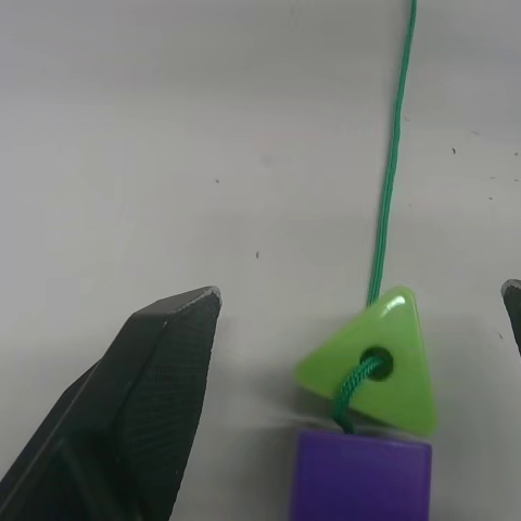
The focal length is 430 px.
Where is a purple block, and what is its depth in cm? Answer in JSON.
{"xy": [351, 478], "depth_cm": 8.6}
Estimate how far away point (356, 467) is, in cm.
8.7
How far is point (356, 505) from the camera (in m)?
0.084
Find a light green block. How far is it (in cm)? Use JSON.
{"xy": [399, 401], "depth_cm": 9.8}
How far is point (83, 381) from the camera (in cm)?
6.6
